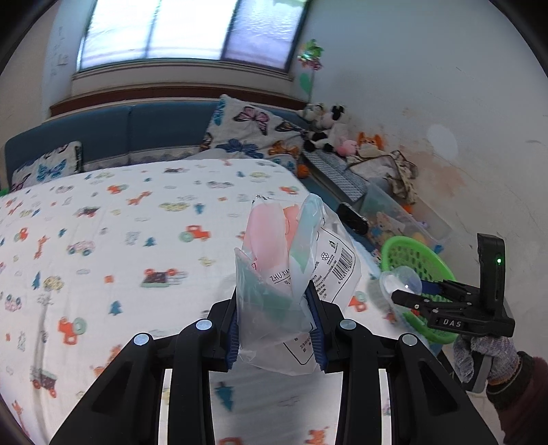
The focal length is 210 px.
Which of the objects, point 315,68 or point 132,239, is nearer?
point 132,239

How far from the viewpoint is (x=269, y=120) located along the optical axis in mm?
1097

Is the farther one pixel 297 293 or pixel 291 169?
pixel 291 169

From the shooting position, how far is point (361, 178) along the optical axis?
39.46 inches

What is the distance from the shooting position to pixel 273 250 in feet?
0.383

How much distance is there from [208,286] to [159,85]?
1.508 m

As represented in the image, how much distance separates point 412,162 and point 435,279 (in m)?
0.766

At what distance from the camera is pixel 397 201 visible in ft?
3.192

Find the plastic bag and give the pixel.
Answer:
(301, 270)

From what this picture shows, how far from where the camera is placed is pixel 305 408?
0.154 metres

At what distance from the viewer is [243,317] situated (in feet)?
0.314

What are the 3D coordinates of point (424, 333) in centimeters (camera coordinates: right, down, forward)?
(24.3, 16.1, 24.5)

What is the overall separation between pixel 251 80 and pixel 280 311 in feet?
6.661

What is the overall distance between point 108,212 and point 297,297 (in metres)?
0.349

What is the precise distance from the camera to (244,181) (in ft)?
1.474

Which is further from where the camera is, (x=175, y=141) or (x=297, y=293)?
(x=175, y=141)

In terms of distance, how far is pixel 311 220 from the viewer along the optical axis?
0.132 meters

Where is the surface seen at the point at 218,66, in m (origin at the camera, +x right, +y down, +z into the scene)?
(-0.464, -1.415, 1.336)
